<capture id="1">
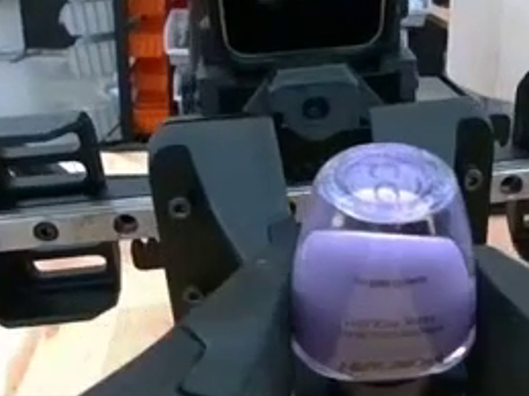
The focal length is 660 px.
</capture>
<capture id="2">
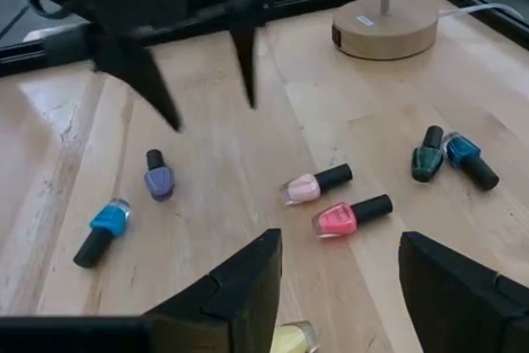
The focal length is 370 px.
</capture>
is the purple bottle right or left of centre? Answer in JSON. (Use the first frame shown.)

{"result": "right"}

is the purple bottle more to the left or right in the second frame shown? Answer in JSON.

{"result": "left"}

